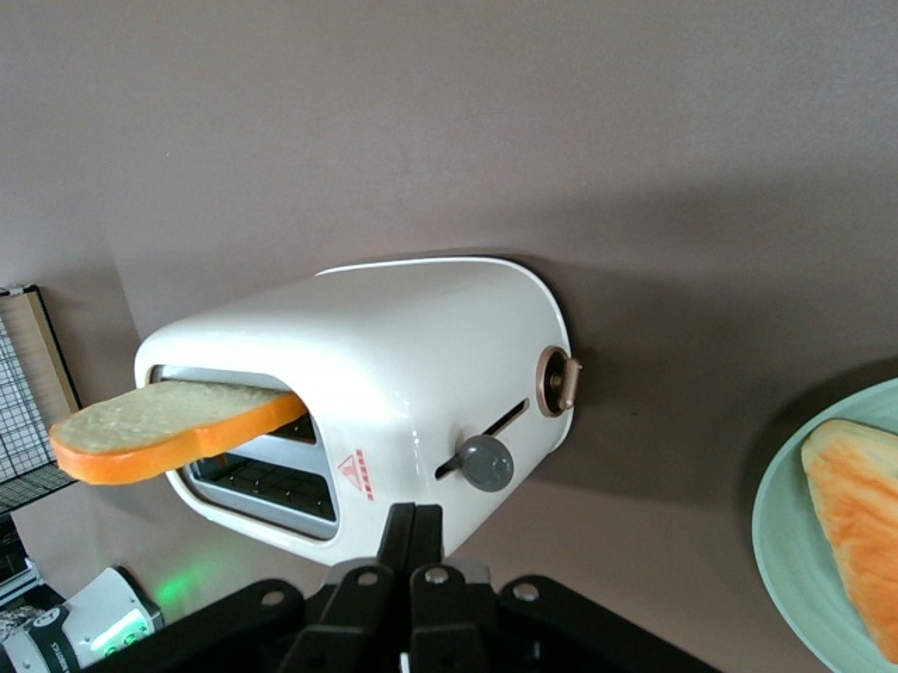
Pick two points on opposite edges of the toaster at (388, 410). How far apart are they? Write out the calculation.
Real span: about 25.6 cm
Edges: (171, 483), (569, 351)
Span in pixels = sqrt((569 - 171)^2 + (483 - 351)^2) = 419 px
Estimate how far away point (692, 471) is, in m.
0.315
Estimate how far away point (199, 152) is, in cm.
48.2
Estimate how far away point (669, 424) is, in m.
0.314
